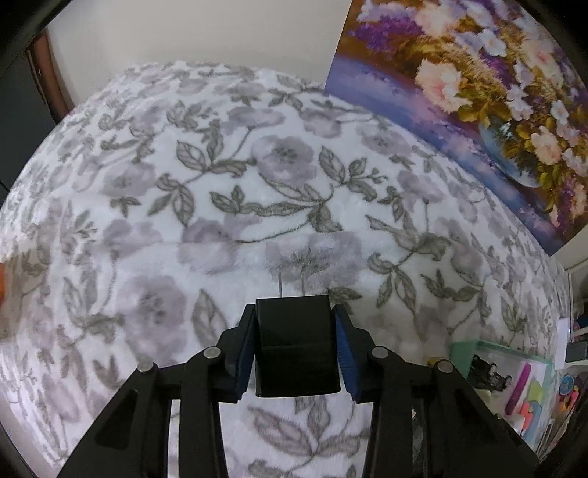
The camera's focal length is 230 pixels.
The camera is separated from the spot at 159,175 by 18.8cm.
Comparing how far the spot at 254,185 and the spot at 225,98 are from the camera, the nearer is the spot at 254,185.
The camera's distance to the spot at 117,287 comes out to 14.5cm.
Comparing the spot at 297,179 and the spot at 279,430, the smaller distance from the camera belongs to the spot at 279,430.
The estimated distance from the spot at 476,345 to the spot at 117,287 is 31.0cm.
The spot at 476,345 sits 13.5cm from the camera.
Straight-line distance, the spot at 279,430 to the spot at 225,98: 36.7cm.
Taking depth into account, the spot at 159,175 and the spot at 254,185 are 10.0cm apart.
